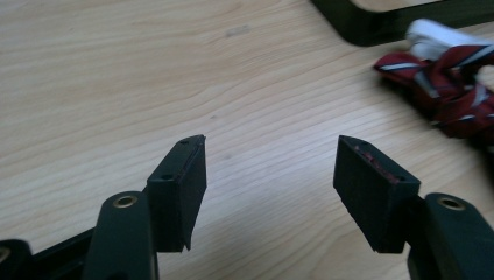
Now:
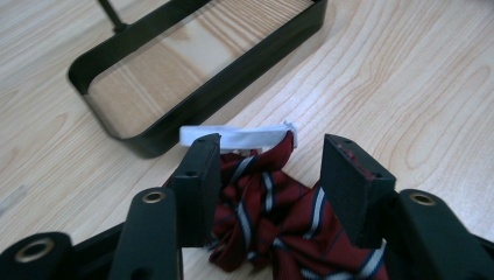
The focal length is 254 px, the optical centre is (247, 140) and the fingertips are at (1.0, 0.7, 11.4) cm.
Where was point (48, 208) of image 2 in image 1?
[268, 45]
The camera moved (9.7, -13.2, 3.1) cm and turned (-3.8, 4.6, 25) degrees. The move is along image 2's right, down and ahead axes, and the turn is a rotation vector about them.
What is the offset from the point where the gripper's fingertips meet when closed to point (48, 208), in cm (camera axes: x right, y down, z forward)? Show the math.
Same point in image 1: (268, 45)
Lens distortion: small
Corrected for the turn = (268, 45) rotated by (3.8, -4.6, -25) degrees = (201, 30)
Parallax in y = 30 − 208 = -178 px
Pixels from centre = 30 − 140 = -110 px
Depth = (focal length × move down − pixels from centre × move ahead) ÷ parallax = (254 × (-13.2) − (-110) × 3.1) ÷ (-178) = (-3352.8 − (-341)) ÷ (-178) = -3011.8 ÷ (-178) = 16.9 cm
Right of the camera ≈ -13.4 cm
Down from the camera ≈ 4.6 cm
From the fingertips = (right, down, depth) − fingertips = (-13.4, 4.6, 16.9) − (1.0, 0.7, 11.4) = (-14.4, 3.9, 5.5) cm
Would the fingertips close on that exact spot? no
